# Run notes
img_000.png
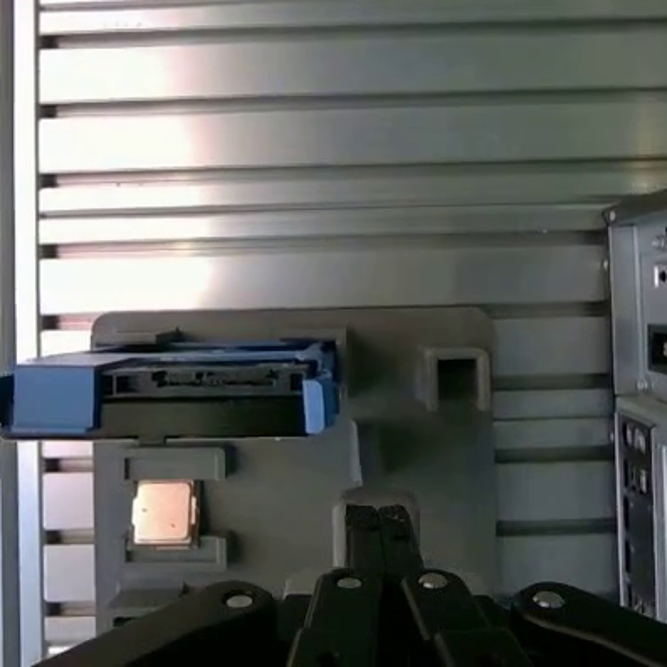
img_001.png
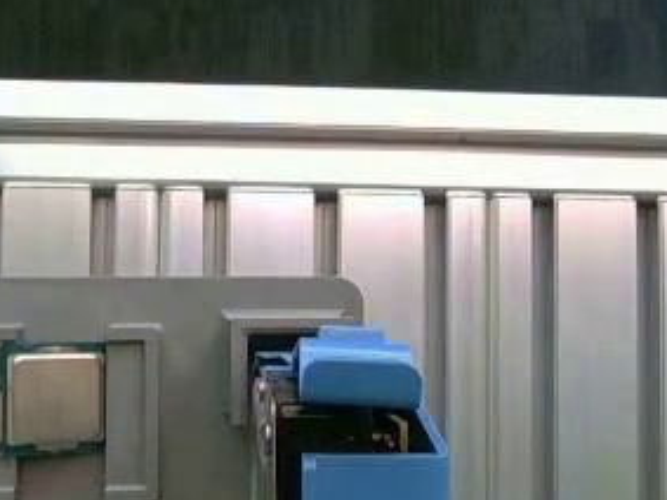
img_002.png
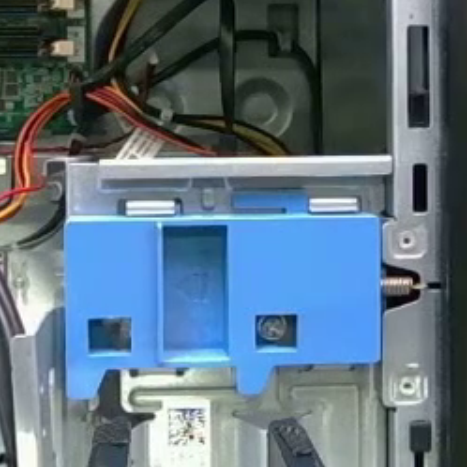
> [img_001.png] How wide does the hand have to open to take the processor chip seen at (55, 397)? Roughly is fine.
3 cm
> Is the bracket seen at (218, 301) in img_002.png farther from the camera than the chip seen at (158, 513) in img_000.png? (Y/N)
N
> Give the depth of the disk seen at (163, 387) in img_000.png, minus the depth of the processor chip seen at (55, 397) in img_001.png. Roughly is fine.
-9 cm
